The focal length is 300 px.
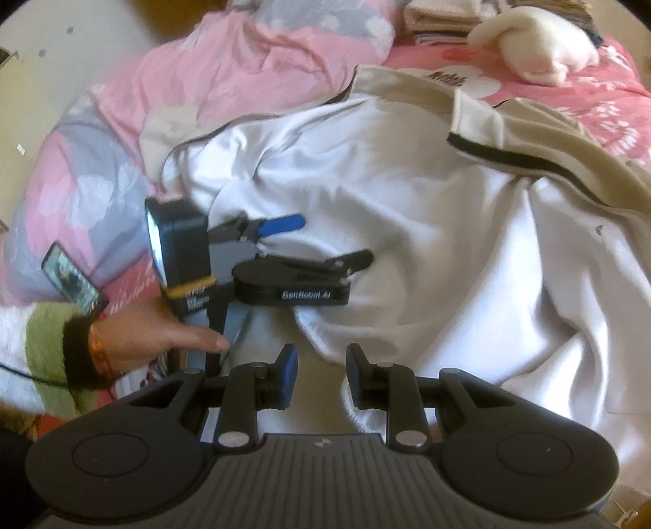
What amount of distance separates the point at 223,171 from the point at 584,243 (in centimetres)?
43.0

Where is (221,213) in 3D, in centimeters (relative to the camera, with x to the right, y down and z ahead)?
(-13.0, -8.2, 35.0)

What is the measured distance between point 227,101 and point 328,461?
0.587 m

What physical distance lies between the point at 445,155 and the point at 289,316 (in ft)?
0.756

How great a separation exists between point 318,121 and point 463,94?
22.2 cm

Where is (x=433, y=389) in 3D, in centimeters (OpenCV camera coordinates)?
(3.3, 3.4, 8.6)

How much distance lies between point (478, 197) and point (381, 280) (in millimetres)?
108

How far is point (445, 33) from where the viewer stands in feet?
1.706

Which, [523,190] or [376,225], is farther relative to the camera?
[376,225]

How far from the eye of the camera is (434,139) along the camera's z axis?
0.310 metres

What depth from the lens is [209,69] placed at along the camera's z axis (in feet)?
1.615

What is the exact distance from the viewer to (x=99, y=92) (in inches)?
16.24

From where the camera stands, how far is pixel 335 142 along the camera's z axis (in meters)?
0.383

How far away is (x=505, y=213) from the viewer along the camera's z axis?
19.8 centimetres

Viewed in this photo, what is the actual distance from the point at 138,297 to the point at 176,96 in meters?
0.383

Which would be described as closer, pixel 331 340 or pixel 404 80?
pixel 331 340

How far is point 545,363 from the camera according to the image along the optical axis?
0.415ft

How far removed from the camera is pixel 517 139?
0.727ft

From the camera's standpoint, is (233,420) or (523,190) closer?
(233,420)

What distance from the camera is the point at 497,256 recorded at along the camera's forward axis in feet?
0.529

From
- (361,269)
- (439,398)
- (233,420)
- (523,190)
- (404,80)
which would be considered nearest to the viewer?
(233,420)

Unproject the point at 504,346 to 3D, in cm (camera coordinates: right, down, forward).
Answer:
(9.4, 3.6, 14.0)

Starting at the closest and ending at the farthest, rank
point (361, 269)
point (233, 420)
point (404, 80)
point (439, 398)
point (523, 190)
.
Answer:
point (233, 420), point (439, 398), point (523, 190), point (361, 269), point (404, 80)
